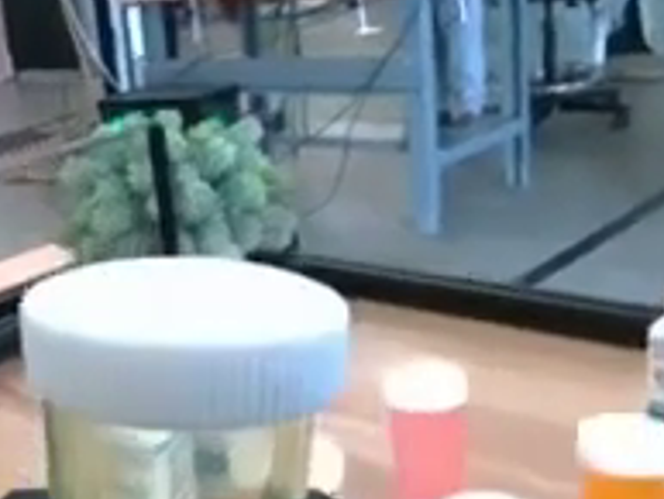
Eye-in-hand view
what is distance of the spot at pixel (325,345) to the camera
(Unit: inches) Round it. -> Approximately 3in
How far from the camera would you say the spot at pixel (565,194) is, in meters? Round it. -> Approximately 4.07m
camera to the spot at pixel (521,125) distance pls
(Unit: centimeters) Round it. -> Approximately 489cm
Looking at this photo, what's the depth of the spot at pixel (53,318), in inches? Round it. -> Approximately 3in
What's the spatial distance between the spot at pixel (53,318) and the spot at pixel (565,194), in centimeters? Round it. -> Approximately 407cm
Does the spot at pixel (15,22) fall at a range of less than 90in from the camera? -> No
